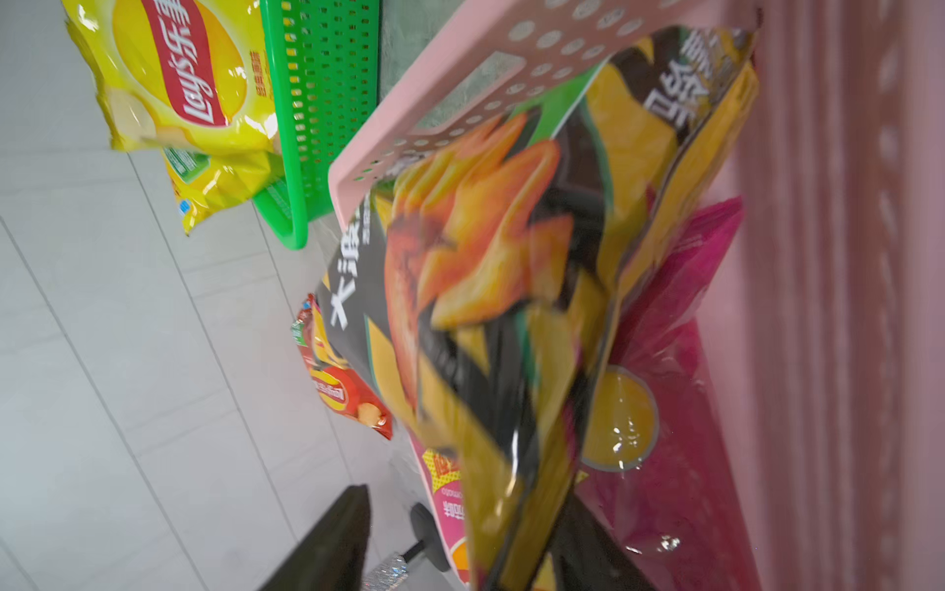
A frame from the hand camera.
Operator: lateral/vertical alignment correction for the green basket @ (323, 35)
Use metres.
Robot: left 0.094, up 0.142
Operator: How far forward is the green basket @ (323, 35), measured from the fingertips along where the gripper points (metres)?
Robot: 0.217
